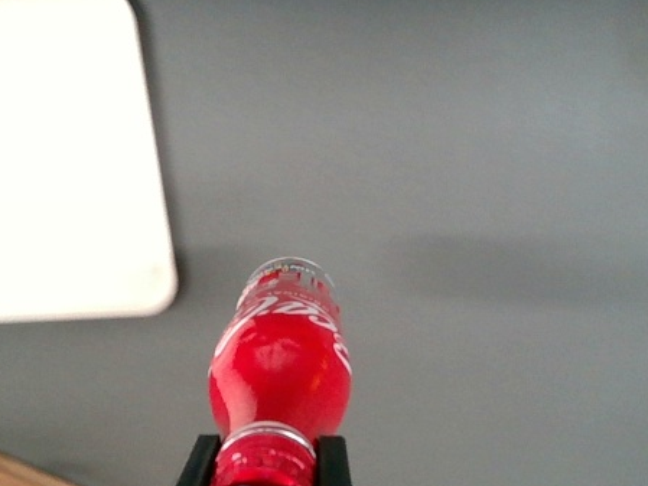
Operator: Point <205, 426> or point <20, 111>: which one is farther away from the camera? Return JSON.
Robot: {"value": "point <205, 426>"}
Operator: How much distance separates the camera from point <328, 485> (inches)? Return JSON.
Robot: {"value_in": 4.7}
Operator: At what distance from the camera does point <274, 307> appear (inches)? Return JSON.
Robot: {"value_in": 7.3}
